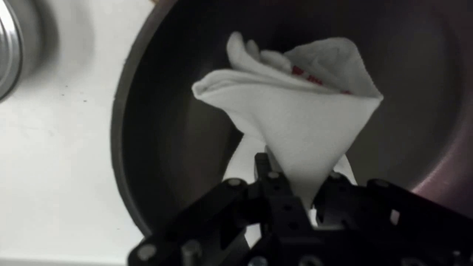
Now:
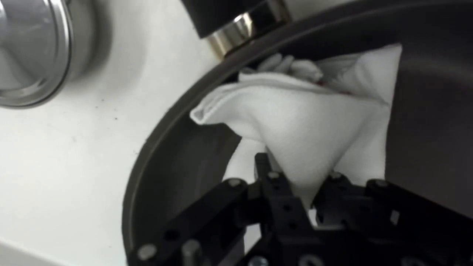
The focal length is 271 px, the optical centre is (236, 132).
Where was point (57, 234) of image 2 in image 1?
[63, 233]
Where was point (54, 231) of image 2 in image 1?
[58, 230]
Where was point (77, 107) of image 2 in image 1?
[44, 100]
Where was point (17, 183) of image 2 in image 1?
[9, 193]
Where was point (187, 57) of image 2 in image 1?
[133, 22]
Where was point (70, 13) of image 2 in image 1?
[7, 0]
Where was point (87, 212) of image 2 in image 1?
[85, 202]
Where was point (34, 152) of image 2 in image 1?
[15, 157]
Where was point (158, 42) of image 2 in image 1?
[102, 14]
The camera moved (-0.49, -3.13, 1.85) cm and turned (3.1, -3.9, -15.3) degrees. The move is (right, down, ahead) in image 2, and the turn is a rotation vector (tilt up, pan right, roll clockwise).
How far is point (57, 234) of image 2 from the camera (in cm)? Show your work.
Match in image 1: (63, 233)
Lens distortion: small
With the camera's turn undone = (63, 233) rotated by (-3.1, 3.9, 15.3) degrees = (64, 199)
Shift in y = 199 - 234 = -35 px
Pixels from centre = 199 - 132 = 67 px
Depth = (focal length * move down - pixels from centre * move ahead) / shift = (271 * (-3.13) - 67 * 1.85) / (-35) = (-848.23 - 123.95) / (-35) = -972.18 / (-35) = 27.8 cm
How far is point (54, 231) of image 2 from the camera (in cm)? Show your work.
Match in image 1: (58, 230)
Lens distortion: small
With the camera's turn undone = (58, 230) rotated by (-3.1, 3.9, 15.3) degrees = (60, 195)
Shift in y = 195 - 231 = -36 px
Pixels from centre = 195 - 132 = 63 px
Depth = (focal length * move down - pixels from centre * move ahead) / shift = (271 * (-3.13) - 63 * 1.85) / (-36) = (-848.23 - 116.55) / (-36) = -964.78 / (-36) = 26.8 cm
